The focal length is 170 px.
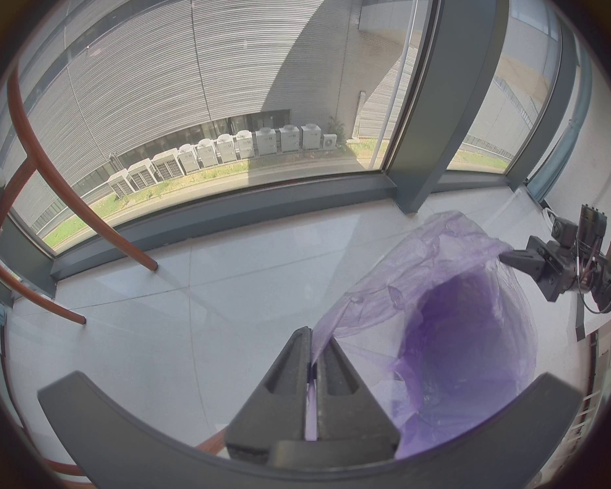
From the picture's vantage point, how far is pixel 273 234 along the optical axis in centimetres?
43.6

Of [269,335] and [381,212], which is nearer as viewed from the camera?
[269,335]

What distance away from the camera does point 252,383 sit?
256 millimetres

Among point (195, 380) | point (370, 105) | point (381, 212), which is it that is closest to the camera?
point (195, 380)

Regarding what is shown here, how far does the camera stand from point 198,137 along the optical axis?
29.9 cm

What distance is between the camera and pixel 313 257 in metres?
0.406

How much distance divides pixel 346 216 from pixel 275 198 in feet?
0.671

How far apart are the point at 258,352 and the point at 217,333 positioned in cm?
9.3

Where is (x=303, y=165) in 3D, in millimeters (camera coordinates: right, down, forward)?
(-6, -220, 448)

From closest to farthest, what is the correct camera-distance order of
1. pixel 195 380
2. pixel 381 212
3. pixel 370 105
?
pixel 195 380
pixel 370 105
pixel 381 212

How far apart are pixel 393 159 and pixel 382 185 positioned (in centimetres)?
9.1

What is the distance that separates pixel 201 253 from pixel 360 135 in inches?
20.67

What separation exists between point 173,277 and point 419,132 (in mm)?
726

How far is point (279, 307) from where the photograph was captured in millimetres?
341

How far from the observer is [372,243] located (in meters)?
0.438

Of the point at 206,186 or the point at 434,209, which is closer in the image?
the point at 206,186

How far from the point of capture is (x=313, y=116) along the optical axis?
0.341m

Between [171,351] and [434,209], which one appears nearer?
[171,351]

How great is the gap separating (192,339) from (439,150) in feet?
2.293

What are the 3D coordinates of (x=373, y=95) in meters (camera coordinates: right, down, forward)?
(0.165, -0.364, 0.314)

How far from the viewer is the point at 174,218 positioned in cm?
38.9

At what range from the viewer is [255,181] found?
1.462 feet

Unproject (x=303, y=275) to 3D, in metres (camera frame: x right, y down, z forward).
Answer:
(-0.004, 0.069, 0.382)
